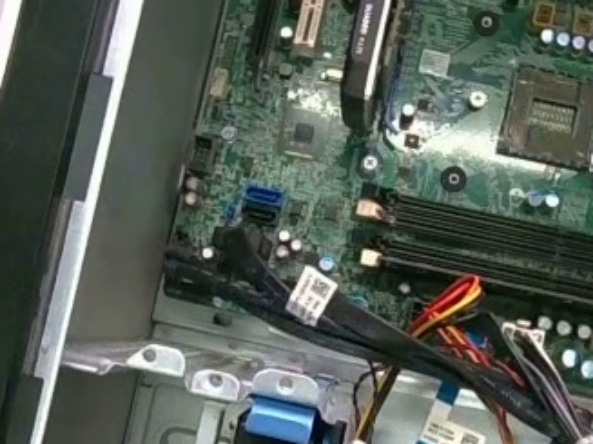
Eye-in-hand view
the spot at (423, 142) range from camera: 0.332 m.
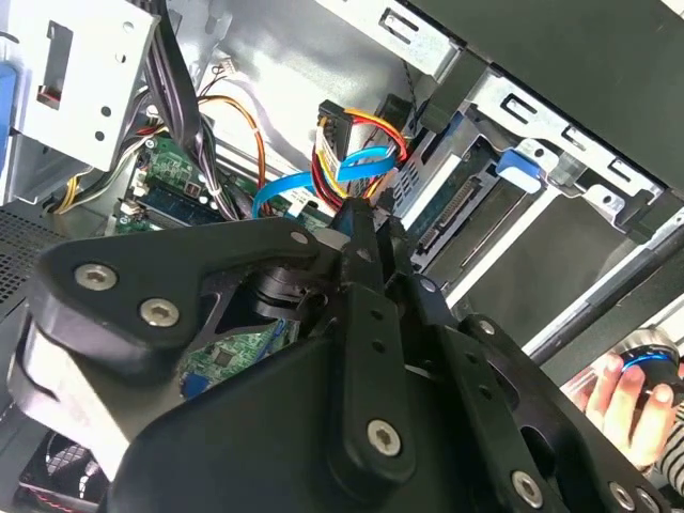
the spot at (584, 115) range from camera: 0.133 m.
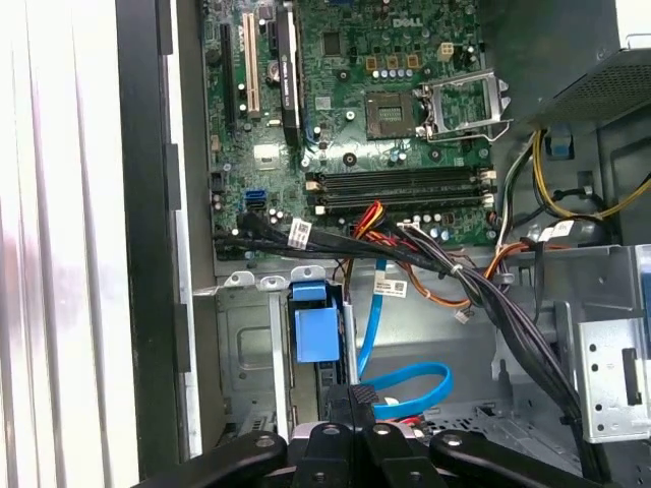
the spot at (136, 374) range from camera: 0.180 m.
